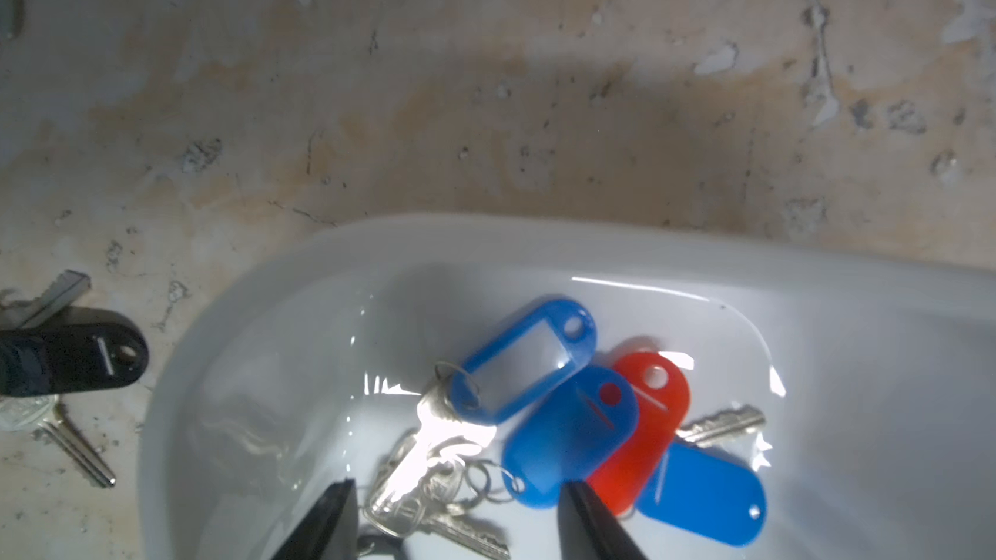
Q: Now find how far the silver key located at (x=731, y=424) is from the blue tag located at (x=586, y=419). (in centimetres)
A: 5.0 cm
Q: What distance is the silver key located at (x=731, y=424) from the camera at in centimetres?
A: 12.1 cm
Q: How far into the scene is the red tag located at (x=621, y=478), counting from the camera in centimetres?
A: 11.0 cm
